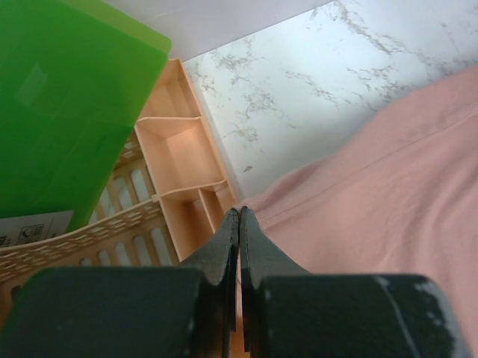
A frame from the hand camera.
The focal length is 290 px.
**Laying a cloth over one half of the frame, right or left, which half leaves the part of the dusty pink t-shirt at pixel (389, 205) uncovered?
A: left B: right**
A

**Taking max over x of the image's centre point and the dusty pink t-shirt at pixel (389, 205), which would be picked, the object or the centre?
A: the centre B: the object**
B

